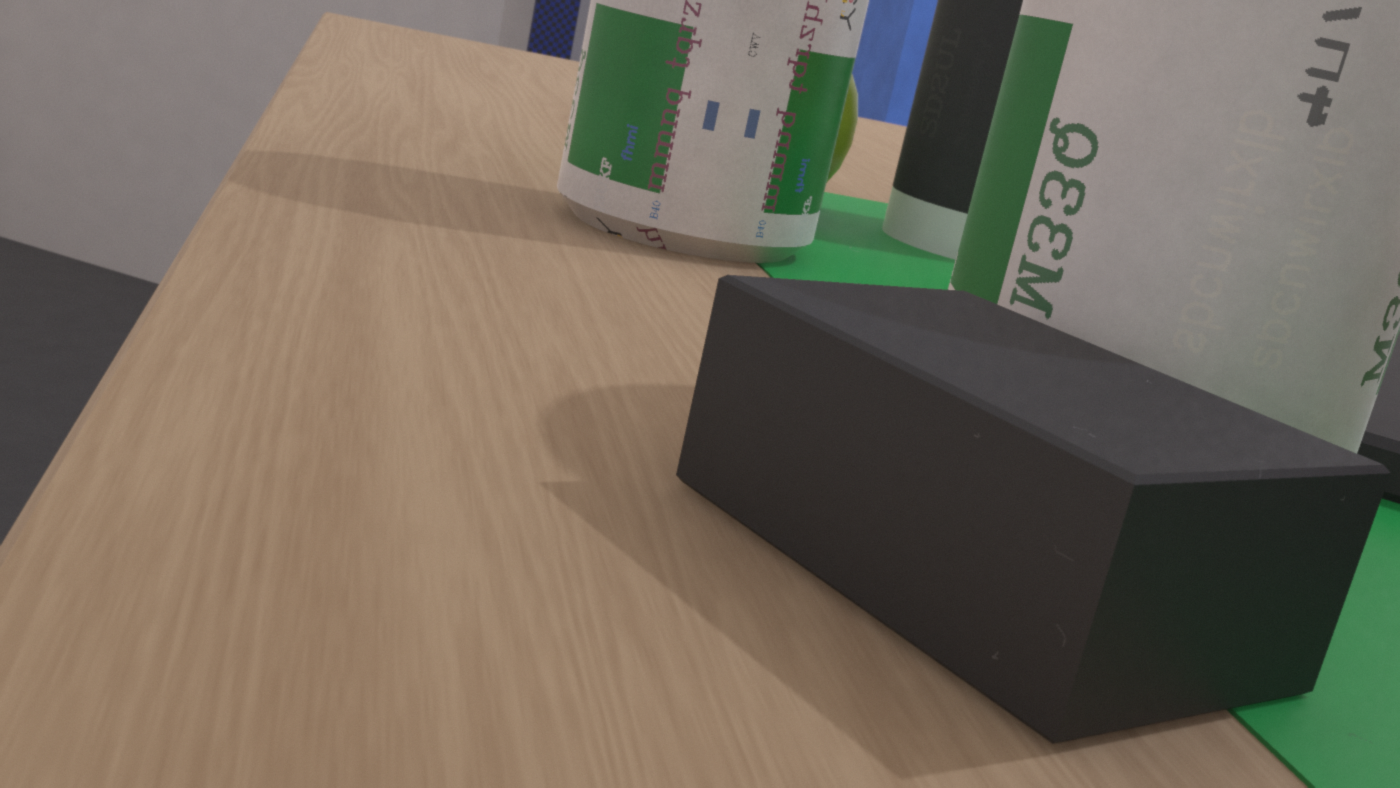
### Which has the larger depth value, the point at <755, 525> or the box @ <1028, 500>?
the point at <755, 525>

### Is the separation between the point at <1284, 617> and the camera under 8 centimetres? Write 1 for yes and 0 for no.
0

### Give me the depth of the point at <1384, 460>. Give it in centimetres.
28.9 centimetres

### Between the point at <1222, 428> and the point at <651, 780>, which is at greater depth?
the point at <1222, 428>

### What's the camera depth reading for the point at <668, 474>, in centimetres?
21.9 centimetres

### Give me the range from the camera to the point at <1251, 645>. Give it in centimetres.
17.4 centimetres

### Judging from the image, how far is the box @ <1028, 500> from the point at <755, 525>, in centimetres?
4.8 centimetres

